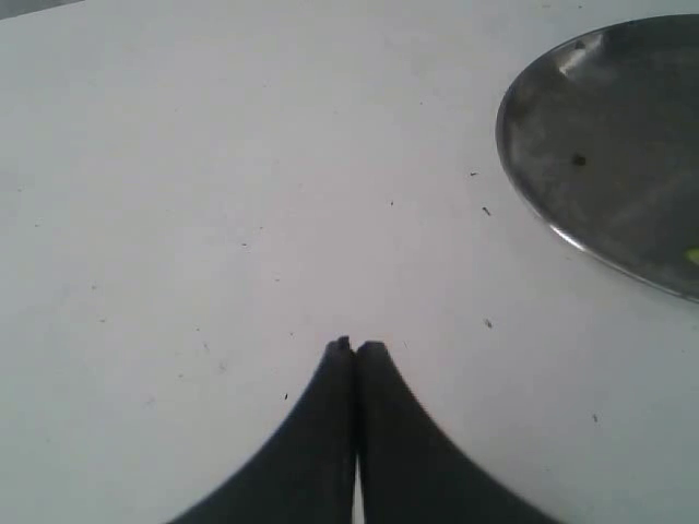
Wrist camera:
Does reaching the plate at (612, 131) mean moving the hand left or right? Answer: right
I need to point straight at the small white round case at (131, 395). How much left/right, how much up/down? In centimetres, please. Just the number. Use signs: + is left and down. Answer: Not in the image.
